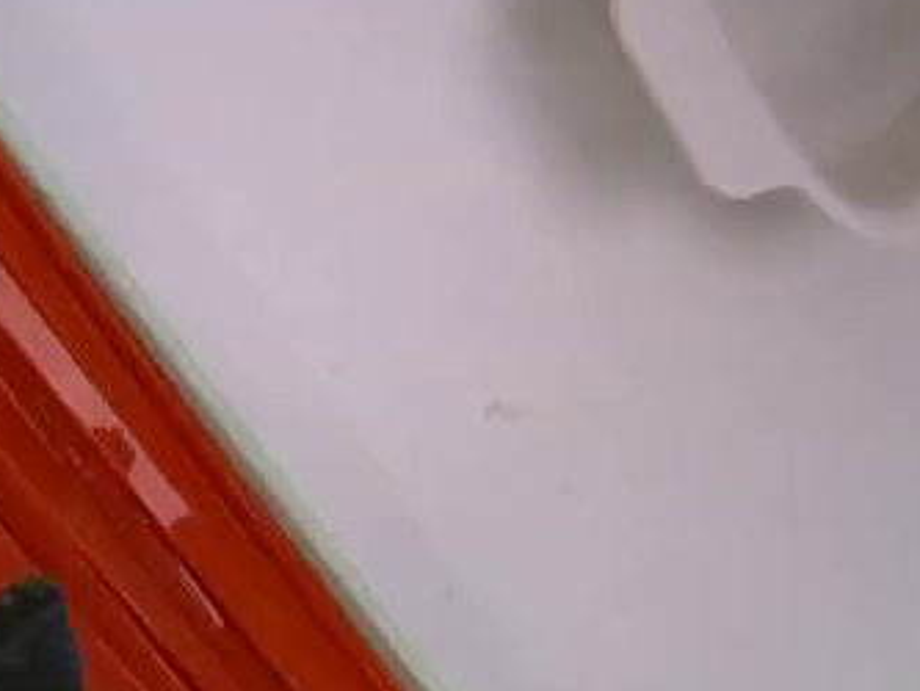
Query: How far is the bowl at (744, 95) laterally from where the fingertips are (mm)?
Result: Right: 31 millimetres
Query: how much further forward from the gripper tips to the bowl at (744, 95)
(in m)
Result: 0.157 metres
